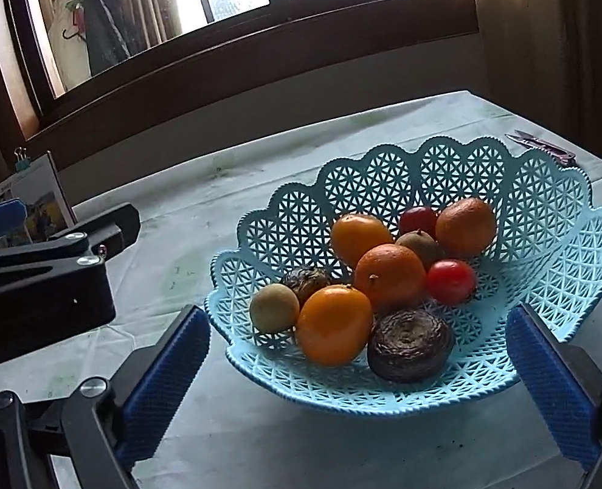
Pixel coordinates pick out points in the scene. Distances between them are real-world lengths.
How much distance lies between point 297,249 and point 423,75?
66.6 centimetres

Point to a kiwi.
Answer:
(418, 246)

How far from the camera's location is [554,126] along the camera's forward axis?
25.55 inches

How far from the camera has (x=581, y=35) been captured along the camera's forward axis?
516 millimetres

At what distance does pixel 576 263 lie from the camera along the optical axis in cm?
14.6

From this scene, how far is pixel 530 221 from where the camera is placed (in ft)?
0.649

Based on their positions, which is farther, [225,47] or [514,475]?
[225,47]

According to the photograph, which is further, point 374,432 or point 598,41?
point 598,41

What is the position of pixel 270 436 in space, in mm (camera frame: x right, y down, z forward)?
(-18, 98, 173)

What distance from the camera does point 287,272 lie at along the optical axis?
224 millimetres

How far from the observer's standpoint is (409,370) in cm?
15.6

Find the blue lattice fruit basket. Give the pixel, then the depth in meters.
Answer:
(558, 232), 0.172 meters

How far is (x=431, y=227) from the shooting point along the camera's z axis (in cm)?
23.2

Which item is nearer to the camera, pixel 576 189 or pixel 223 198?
pixel 576 189

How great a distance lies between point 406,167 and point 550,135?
0.197 metres

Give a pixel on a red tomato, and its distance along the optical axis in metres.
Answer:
(450, 282), 0.184 metres

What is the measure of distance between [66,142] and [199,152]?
365 mm

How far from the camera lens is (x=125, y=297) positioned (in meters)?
0.325

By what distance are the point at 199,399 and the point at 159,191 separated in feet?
1.251

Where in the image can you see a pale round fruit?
[273,308]

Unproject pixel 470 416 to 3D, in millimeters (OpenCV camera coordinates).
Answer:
(73, 80, 145)
